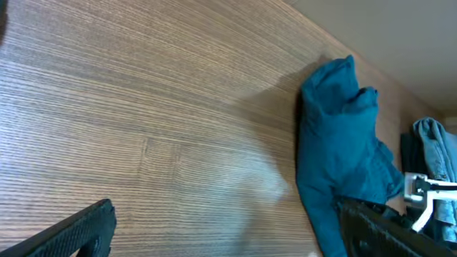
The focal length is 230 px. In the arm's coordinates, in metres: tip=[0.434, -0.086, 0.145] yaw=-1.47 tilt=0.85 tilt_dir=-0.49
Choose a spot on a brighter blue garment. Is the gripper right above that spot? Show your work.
Brighter blue garment: pixel (345, 167)
Where the gripper would land: (141, 192)
Gap right in the image ≈ 0.252 m
Gap up in the image ≈ 0.032 m
Image right, in the arm's axes = (cos(yaw), sin(yaw)) = (cos(-1.47), sin(-1.47)) = (0.101, -0.995)
Image up, in the arm's axes = (-sin(yaw), cos(yaw)) = (0.995, 0.101)
Move = gap right × image right + gap up × image up = 0.252 × (0.101, -0.995) + 0.032 × (0.995, 0.101) = (0.057, -0.248) m
Goal = tip + move = (0.434, -0.086) + (0.057, -0.248) = (0.491, -0.334) m
Length of the move = √(0.057² + (-0.248)²) = 0.254 m
Lined up (within 0.02 m)? 0.254 ≥ 0.02, so no
